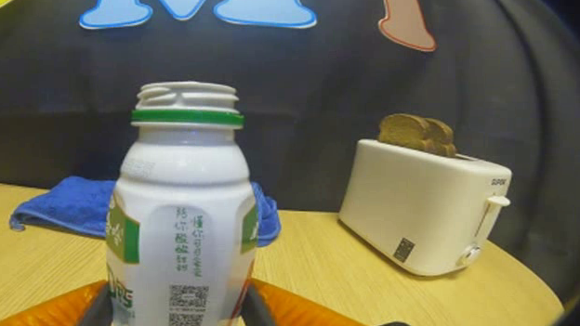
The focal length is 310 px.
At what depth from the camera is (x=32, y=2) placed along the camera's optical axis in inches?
11.50

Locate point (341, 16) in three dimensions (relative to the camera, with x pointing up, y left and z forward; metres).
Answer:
(0.268, -0.109, 0.439)

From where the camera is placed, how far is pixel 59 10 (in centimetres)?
31.6

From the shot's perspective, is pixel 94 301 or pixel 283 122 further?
pixel 283 122

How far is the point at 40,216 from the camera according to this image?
0.234 meters

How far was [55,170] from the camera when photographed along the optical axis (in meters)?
0.372

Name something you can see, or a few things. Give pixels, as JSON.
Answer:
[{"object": "water bottle", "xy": [180, 235]}]

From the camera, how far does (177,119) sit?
0.082m

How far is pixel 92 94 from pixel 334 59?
1.256ft

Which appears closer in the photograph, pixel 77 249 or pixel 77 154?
pixel 77 249

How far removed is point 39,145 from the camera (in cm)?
35.6

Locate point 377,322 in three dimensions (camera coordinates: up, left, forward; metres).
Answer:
(-0.150, -0.093, 0.222)

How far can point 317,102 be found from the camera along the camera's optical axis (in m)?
0.459

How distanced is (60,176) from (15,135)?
0.125m

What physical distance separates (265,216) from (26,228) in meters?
0.315

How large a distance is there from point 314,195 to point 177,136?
0.420 meters

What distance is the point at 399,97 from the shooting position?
49.6 cm
